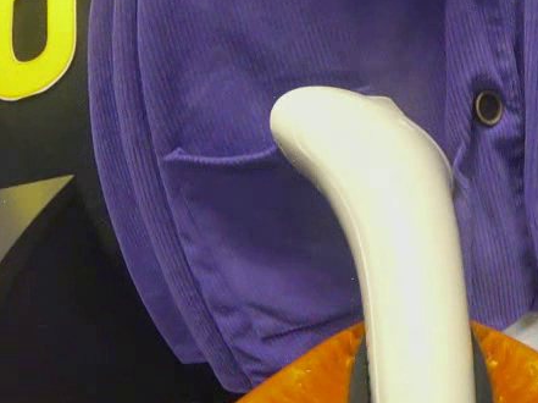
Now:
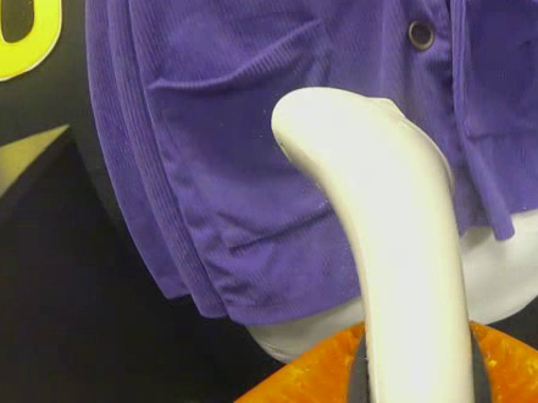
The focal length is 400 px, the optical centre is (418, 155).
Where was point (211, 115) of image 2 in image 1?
[241, 195]
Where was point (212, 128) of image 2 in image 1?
[242, 210]
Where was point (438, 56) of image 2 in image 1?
[508, 133]
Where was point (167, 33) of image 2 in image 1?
[186, 91]
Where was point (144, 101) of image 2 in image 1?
[158, 174]
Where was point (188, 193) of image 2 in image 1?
[212, 279]
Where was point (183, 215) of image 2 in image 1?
[207, 299]
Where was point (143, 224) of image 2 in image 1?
[158, 297]
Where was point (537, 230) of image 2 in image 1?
out of view
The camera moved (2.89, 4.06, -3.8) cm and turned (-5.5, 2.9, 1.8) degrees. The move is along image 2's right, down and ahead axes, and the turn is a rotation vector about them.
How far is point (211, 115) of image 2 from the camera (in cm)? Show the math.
Same point in image 1: (241, 195)
Lens distortion: too large to triangulate
Estimated depth ≈ 24.6 cm
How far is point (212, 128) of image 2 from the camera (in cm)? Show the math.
Same point in image 1: (242, 210)
Lens distortion: too large to triangulate
Estimated depth ≈ 25.1 cm
